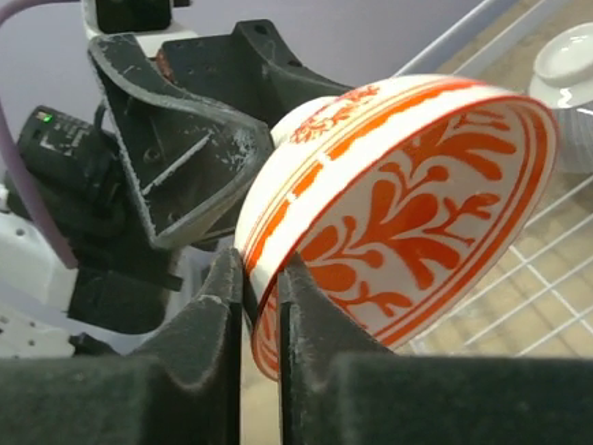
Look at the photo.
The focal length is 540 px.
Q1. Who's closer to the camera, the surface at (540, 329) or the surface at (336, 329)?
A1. Should be the surface at (336, 329).

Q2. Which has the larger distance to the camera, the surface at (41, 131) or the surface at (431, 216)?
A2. The surface at (41, 131) is more distant.

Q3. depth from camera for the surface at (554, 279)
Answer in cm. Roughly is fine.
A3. Somewhere near 38 cm.

